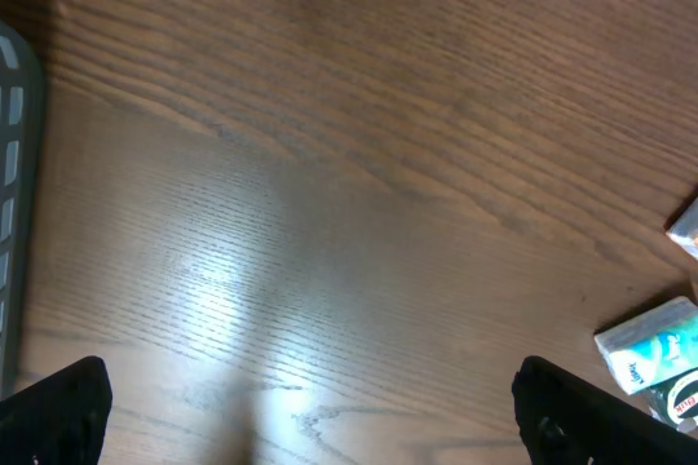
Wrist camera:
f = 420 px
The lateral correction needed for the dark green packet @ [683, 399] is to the right.
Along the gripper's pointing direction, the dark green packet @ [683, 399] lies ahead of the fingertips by 0.181m.
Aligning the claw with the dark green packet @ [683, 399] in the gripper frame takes 0.314m right and 0.205m down.
